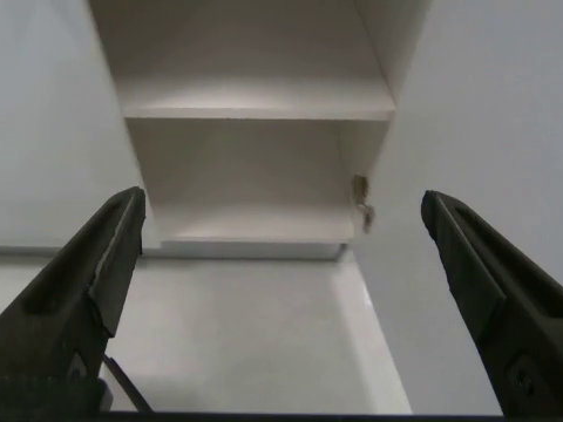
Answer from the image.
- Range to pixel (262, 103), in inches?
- Around 21.4 inches
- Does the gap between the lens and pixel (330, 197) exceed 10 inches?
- Yes
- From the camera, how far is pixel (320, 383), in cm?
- Around 66.5 centimeters
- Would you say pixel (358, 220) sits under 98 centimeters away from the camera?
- Yes
